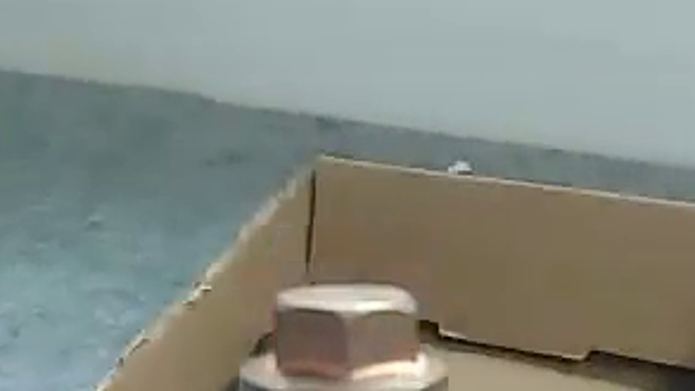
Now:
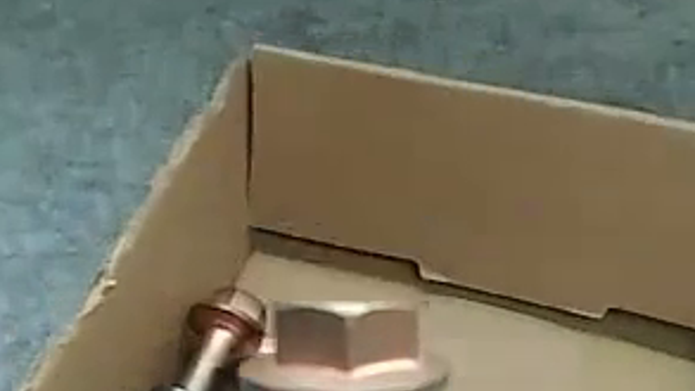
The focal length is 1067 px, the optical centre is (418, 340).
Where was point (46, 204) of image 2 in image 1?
[143, 296]
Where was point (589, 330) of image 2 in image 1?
[574, 372]
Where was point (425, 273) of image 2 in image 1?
[443, 331]
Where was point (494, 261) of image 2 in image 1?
[498, 318]
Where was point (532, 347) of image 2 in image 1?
[529, 382]
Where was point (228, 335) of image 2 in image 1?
hidden
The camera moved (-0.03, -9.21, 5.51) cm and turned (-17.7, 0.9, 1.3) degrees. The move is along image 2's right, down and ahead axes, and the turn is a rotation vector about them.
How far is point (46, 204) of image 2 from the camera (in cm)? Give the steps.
In image 1: (143, 296)
Lens distortion: small
Corrected for the turn = (143, 296) rotated by (17.7, -0.9, -1.3) degrees = (102, -43)
Shift in y = -43 - 204 = -247 px
Pixels from centre = -43 - 340 = -383 px
Depth = (focal length * move down - pixels from centre * move ahead) / shift = (1067 * (-9.21) - (-383) * 5.51) / (-247) = (-9827.07 - (-2110.33)) / (-247) = -7716.74 / (-247) = 31.2 cm
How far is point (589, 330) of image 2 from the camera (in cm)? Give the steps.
In image 1: (574, 372)
Lens distortion: small
Corrected for the turn = (574, 372) rotated by (17.7, -0.9, -1.3) degrees = (560, 31)
Shift in y = 31 - 330 = -299 px
Pixels from centre = 31 - 340 = -309 px
Depth = (focal length * move down - pixels from centre * move ahead) / shift = (1067 * (-9.21) - (-309) * 5.51) / (-299) = (-9827.07 - (-1702.59)) / (-299) = -8124.48 / (-299) = 27.2 cm
